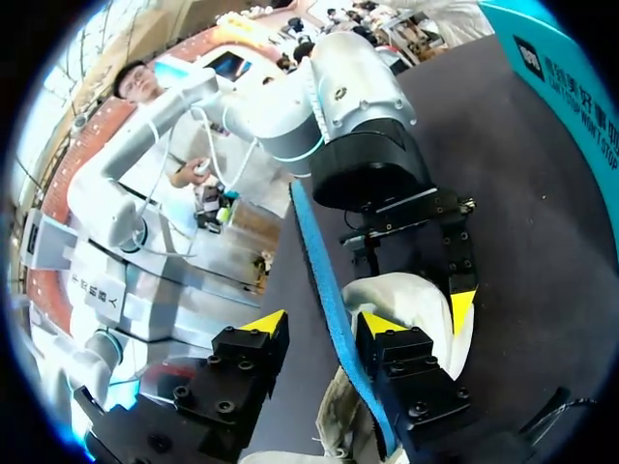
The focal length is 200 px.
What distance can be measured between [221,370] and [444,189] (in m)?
0.169

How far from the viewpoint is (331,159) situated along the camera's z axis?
0.118 meters

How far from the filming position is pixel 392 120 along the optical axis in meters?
0.153

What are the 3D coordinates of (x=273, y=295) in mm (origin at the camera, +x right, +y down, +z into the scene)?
(-116, 134, 453)

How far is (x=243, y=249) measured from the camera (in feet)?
7.860

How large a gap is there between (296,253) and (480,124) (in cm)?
42.4

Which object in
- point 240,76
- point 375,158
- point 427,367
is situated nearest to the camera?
point 427,367

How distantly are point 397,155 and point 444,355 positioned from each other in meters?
0.134

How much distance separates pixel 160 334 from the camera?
0.471 meters

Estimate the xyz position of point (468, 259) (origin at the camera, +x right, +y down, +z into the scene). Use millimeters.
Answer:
(104, 16, 118)

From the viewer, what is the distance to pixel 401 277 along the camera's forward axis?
0.120 metres

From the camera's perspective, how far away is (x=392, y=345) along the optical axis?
73mm

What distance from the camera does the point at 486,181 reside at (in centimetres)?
17.1

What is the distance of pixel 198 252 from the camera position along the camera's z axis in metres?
2.109

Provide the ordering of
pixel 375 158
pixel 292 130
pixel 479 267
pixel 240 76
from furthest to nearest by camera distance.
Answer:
pixel 240 76 → pixel 292 130 → pixel 479 267 → pixel 375 158

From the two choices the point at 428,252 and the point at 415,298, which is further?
the point at 428,252

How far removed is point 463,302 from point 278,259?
444 mm

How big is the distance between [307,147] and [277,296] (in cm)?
31.9

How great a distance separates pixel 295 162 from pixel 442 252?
24.3 cm

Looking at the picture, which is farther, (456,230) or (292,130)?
(292,130)

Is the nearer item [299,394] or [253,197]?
[299,394]

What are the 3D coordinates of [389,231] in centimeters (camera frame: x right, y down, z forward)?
(5.8, -0.5, 17.2)

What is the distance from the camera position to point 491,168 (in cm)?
16.7
